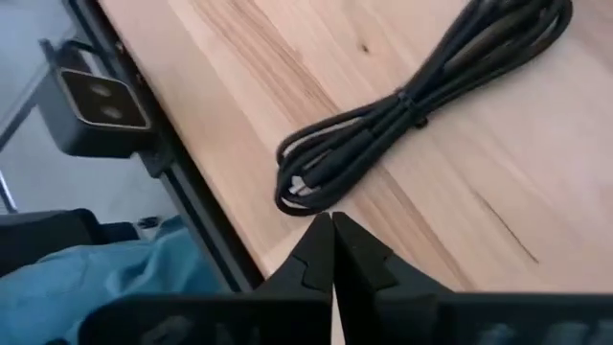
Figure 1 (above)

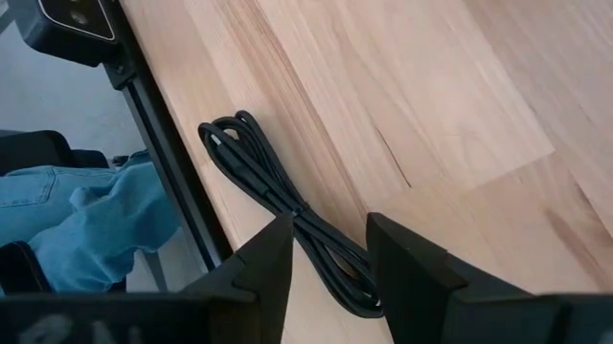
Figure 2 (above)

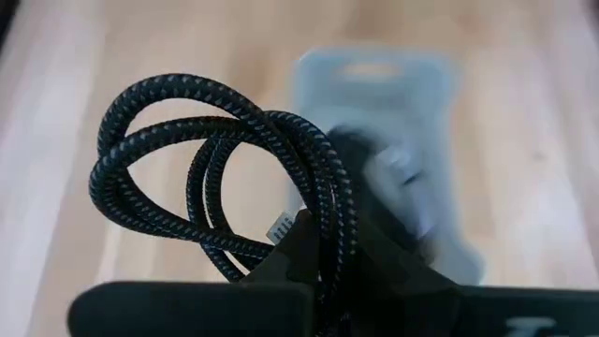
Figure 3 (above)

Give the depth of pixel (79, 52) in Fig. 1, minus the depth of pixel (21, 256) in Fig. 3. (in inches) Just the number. -1.6
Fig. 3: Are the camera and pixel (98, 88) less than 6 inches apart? No.
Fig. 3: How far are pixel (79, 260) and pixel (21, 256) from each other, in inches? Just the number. 2.0
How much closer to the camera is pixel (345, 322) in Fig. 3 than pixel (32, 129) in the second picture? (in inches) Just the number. 53.6
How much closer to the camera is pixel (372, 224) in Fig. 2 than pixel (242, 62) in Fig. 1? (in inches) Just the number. 3.7
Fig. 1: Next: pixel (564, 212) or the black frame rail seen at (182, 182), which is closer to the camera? pixel (564, 212)
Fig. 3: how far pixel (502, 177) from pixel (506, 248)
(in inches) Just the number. 2.9
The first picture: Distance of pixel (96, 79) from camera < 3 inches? No.
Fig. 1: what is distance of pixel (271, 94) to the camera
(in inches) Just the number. 7.3
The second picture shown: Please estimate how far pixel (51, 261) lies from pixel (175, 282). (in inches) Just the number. 25.2
